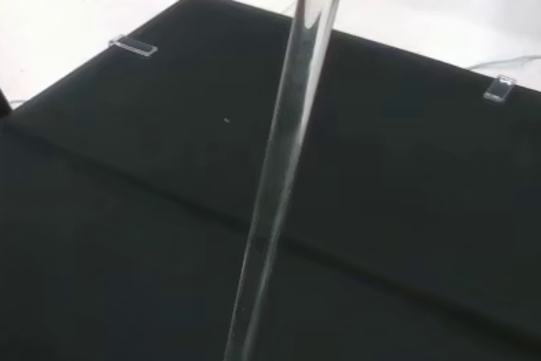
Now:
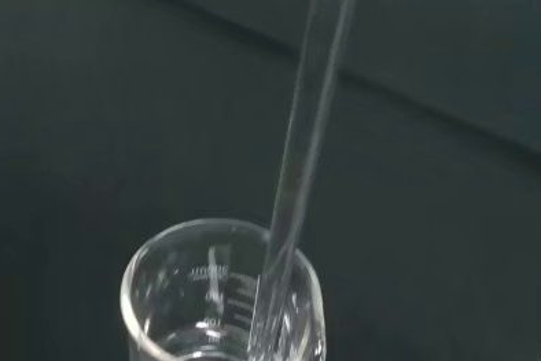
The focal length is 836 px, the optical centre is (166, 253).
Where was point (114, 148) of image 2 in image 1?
[109, 319]
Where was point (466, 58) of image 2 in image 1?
[388, 226]
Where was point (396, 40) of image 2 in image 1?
[330, 212]
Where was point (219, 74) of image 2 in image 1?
[189, 249]
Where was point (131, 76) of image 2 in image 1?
[116, 253]
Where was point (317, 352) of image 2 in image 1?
out of view
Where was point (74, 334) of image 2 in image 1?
out of view
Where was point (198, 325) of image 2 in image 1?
out of view
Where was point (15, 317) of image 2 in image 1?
out of view
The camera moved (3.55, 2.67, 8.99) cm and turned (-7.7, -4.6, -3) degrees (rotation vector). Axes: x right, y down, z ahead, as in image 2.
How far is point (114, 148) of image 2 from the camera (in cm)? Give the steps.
Match in image 1: (109, 319)
Lens distortion: small
Corrected for the turn = (109, 319) rotated by (7.7, 4.6, 3) degrees = (176, 205)
Disparity in x = 176 - 114 = 62 px
Pixels from centre = 176 - 166 = 10 px
Depth = (focal length · move right - pixels from centre · move ahead) / disparity = (836 · 3.55 - 10 · 8.99) / 62 = (2967.8 - 89.9) / 62 = 2877.9 / 62 = 46.4 cm
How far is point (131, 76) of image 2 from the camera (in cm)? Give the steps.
Match in image 1: (116, 253)
Lens distortion: small
Corrected for the turn = (116, 253) rotated by (7.7, 4.6, 3) degrees = (186, 139)
Disparity in y = 139 - 76 = 63 px
Pixels from centre = 139 - 253 = -114 px
Depth = (focal length · move down - pixels from centre · move ahead) / disparity = (836 · 2.67 - (-114) · 8.99) / 63 = (2232.12 - (-1024.86)) / 63 = 3256.98 / 63 = 51.7 cm
